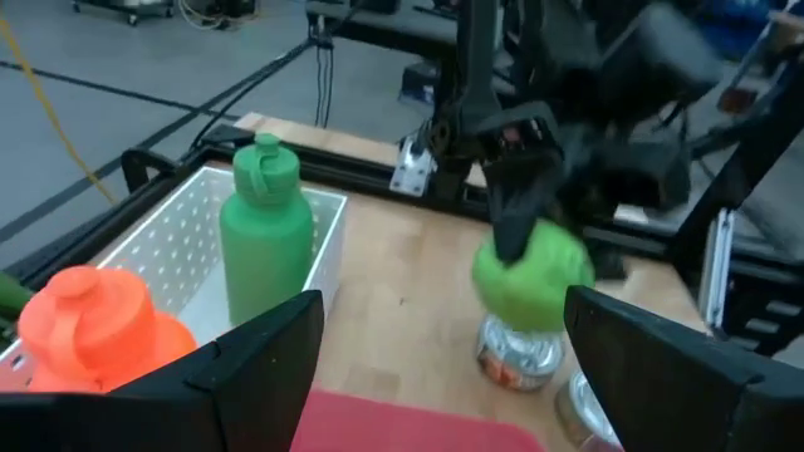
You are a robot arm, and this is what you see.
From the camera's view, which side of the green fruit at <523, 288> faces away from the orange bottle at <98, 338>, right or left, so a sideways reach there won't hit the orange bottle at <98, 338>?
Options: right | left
right
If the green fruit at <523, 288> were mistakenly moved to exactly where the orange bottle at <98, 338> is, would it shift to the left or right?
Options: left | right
left
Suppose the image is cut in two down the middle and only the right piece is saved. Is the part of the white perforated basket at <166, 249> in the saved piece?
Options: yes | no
no
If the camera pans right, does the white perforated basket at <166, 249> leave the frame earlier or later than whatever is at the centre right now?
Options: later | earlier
earlier
